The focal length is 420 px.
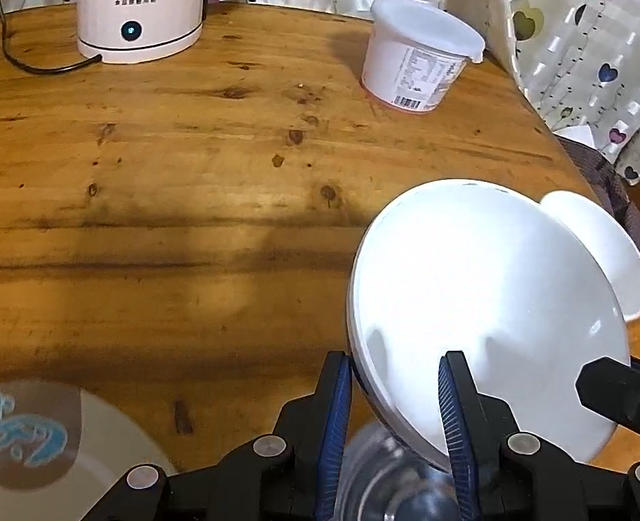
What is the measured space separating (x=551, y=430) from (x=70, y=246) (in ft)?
0.92

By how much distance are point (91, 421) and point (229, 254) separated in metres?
0.14

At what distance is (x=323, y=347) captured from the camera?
0.24m

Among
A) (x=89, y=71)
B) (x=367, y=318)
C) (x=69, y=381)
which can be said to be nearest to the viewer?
(x=367, y=318)

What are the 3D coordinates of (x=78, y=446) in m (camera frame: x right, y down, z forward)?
(-0.112, 0.081, 0.154)

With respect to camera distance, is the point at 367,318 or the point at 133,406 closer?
the point at 367,318

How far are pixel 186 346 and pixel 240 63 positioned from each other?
29.8 centimetres

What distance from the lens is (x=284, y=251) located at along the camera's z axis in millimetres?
273

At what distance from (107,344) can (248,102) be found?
9.45 inches

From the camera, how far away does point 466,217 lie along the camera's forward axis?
0.16 m

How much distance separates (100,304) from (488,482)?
224 millimetres

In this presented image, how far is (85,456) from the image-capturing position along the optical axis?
0.15m

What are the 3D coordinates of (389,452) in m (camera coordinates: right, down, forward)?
(0.031, 0.094, 0.190)

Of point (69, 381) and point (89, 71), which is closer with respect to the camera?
point (69, 381)

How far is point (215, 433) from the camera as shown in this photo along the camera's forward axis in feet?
0.65

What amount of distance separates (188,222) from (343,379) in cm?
19.4

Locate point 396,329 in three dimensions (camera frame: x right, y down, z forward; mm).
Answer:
(26, 24, 142)

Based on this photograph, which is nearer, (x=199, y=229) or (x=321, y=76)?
(x=199, y=229)

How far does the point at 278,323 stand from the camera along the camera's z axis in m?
0.24

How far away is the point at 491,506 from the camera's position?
0.06 m

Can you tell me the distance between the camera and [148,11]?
1.063 feet

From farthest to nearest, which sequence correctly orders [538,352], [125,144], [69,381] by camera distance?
[125,144] > [69,381] > [538,352]

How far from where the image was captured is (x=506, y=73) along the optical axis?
553 mm
